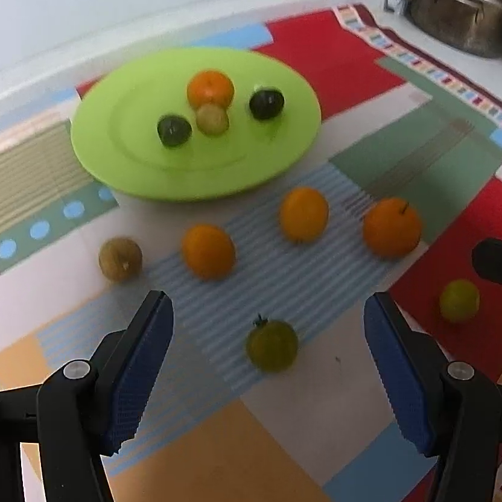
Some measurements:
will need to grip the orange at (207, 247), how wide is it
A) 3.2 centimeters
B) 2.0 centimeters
A

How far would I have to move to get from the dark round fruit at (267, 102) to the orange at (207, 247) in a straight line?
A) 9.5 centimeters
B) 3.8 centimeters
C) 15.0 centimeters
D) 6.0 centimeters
C

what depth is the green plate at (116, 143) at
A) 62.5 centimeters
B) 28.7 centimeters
B

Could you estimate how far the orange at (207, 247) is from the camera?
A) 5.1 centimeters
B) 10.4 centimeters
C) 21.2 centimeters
C

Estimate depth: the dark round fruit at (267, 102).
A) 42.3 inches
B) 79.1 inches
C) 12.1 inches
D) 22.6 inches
C

